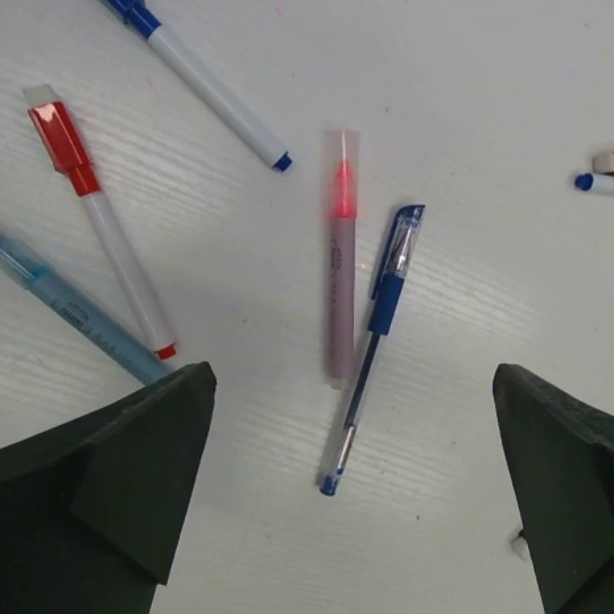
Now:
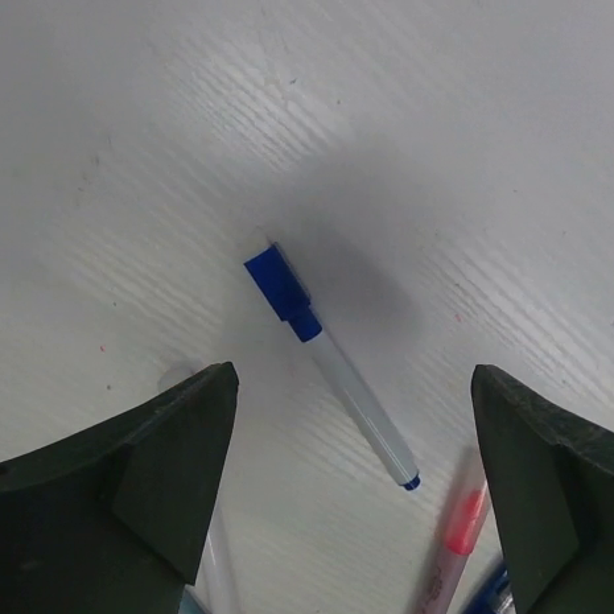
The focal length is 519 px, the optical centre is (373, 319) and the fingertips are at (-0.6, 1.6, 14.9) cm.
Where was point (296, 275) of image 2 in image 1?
out of view
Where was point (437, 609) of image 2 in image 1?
[345, 278]
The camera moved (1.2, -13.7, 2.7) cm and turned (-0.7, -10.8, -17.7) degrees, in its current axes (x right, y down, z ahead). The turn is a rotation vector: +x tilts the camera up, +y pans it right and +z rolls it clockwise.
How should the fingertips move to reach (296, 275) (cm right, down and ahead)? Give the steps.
In image 1: out of view, so can't triangulate
Depth: about 17.7 cm
Right of the camera = (x - centre x) * depth / focal length = (296 - 373) * 17.7 / 519 = -2.6 cm
Down from the camera = (y - centre y) * depth / focal length = (275 - 319) * 17.7 / 519 = -1.5 cm
Offset = (right, down, depth) - fingertips = (-2.6, -1.5, 17.7) - (-0.6, 1.6, 14.9) = (-2.0, -3.1, 2.8) cm
Between the fingers? no
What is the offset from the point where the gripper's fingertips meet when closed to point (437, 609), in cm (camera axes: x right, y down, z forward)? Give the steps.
In image 1: (345, 278)
Lens distortion: small
Corrected for the turn = (345, 278) rotated by (0.7, 10.8, 17.7) degrees = (457, 280)
Disparity in y = 280 - 609 = -329 px
Pixels from centre = 280 - 319 = -39 px
Depth = (focal length * move down - pixels from centre * move ahead) / disparity = (519 * (-13.7) - (-39) * 2.7) / (-329) = (-7110.3 - (-105.3)) / (-329) = -7005 / (-329) = 21.3 cm
Right of the camera: about 2.7 cm
Down from the camera: about 12.1 cm
Offset = (right, down, depth) - fingertips = (2.7, 12.1, 21.3) - (-0.6, 1.6, 14.9) = (3.3, 10.5, 6.4) cm
Between the fingers? no
